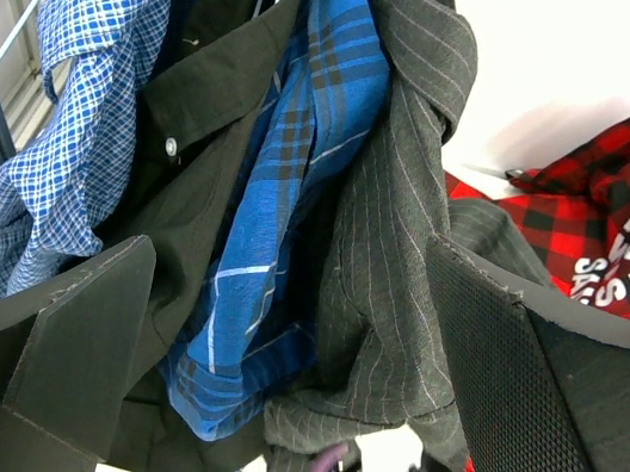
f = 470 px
Prompt: How far must I translate sideways so my jaws align with the blue checked shirt located at [240, 349]? Give it in m.
Response: Left 0.021 m.

Prompt: Estimate how far from the lens the blue checked shirt located at [240, 349] is. Give it in m.
Response: Approximately 0.230 m.

